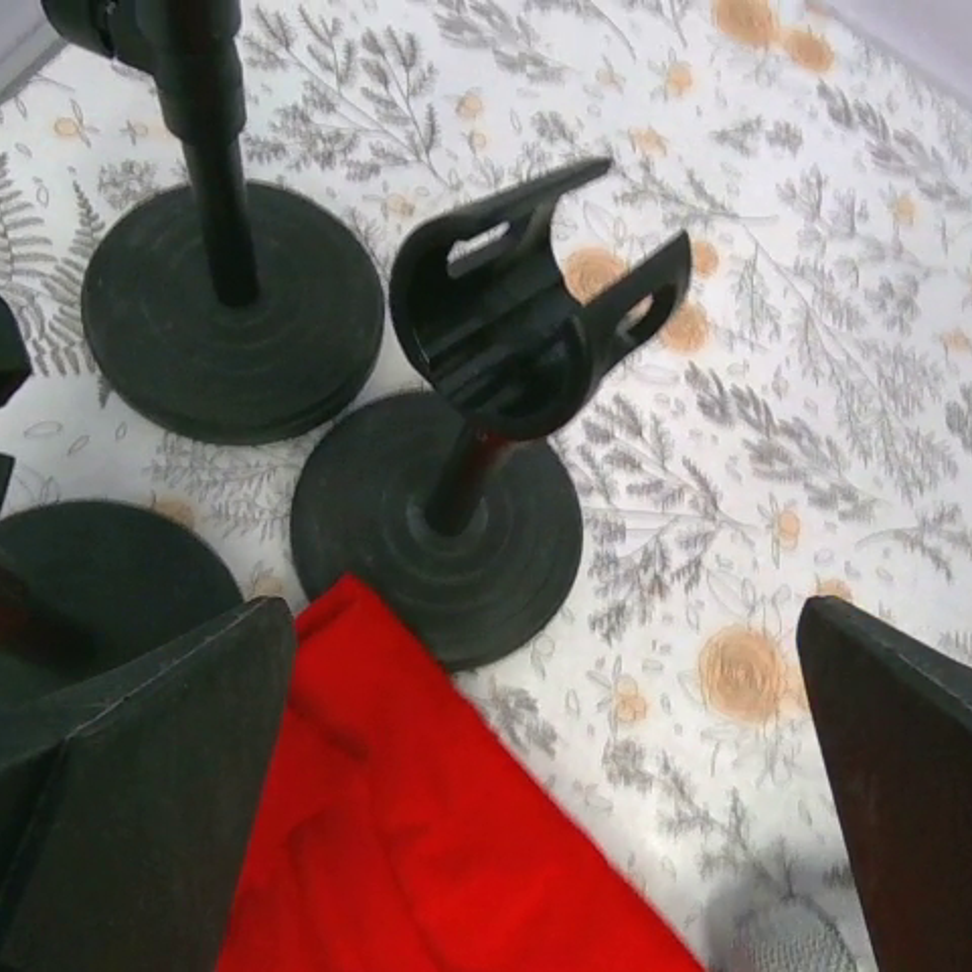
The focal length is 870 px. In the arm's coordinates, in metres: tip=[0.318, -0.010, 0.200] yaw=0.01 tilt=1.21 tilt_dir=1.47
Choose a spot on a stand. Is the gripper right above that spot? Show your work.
Stand: pixel (436, 511)
Spot straight below the gripper: (422, 696)
Error right in the picture ≈ 0.000 m
Error up in the picture ≈ 0.063 m
Picture right, in the arm's axes = (cos(yaw), sin(yaw)) = (cos(0.01), sin(0.01)) = (1.000, 0.010)
Picture up, in the arm's axes = (-sin(yaw), cos(yaw)) = (-0.010, 1.000)
Move = error right * picture right + error up * picture up = 0.000 * (1.000, 0.010) + 0.063 * (-0.010, 1.000) = (-0.001, 0.063) m
New position = tip + move = (0.318, -0.010) + (-0.001, 0.063) = (0.317, 0.053) m
Length of the move = sqrt((-0.001)^2 + 0.063^2) = 0.063 m
Lined up (within 0.02 m)? 0.063 >= 0.02, so no
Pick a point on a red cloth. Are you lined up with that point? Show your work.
Red cloth: pixel (424, 869)
Spot straight below the gripper: (422, 696)
Error right in the picture ≈ 0.004 m
Error up in the picture ≈ -0.056 m
Picture right, in the arm's axes = (cos(yaw), sin(yaw)) = (cos(0.01), sin(0.01)) = (1.000, 0.010)
Picture up, in the arm's axes = (-sin(yaw), cos(yaw)) = (-0.010, 1.000)
Move = error right * picture right + error up * picture up = 0.004 * (1.000, 0.010) + (-0.056) * (-0.010, 1.000) = (0.005, -0.056) m
New position = tip + move = (0.318, -0.010) + (0.005, -0.056) = (0.323, -0.066) m
Length of the move = sqrt(0.005^2 + (-0.056)^2) = 0.056 m
Lined up (within 0.02 m)? 0.056 >= 0.02, so no
